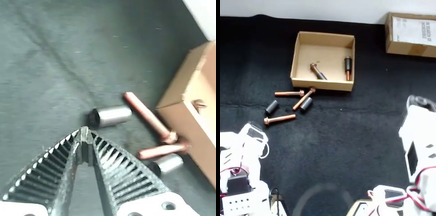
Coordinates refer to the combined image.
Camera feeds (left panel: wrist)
depth gap the bolt at (149, 117) vs point (118, 174):
14.1 cm.
point (88, 95) distance from viewpoint:
20.5 cm.
depth of the sleeve at (110, 116):
19.5 cm.
